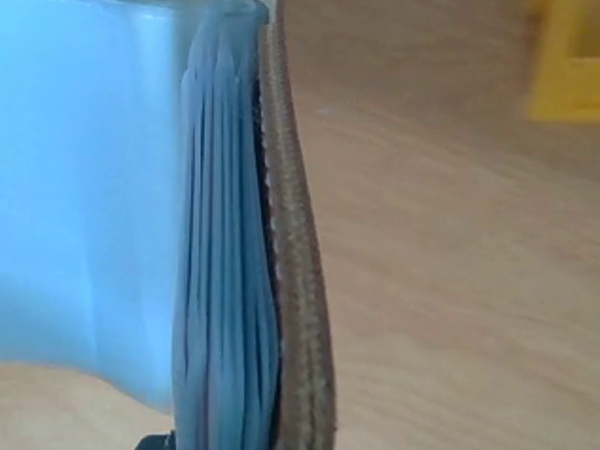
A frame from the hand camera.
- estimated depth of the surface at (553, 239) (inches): 12.9
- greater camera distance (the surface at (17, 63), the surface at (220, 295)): surface at (17, 63)
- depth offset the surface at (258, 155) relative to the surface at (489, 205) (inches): -10.1
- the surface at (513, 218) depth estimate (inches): 13.0
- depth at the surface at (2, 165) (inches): 4.8
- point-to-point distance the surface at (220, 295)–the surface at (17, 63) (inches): 2.5
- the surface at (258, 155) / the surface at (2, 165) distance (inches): 2.6
